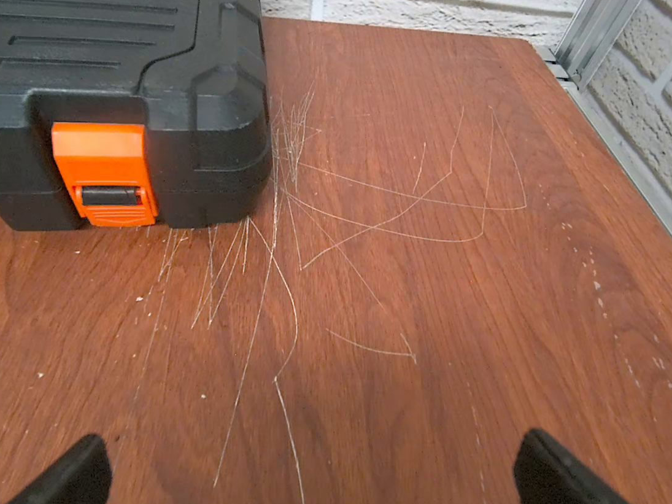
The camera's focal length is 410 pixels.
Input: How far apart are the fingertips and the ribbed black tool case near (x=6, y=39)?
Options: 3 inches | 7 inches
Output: 7 inches
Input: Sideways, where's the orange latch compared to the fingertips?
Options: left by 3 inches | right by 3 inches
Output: left by 3 inches
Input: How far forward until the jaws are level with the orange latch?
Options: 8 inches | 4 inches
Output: 4 inches
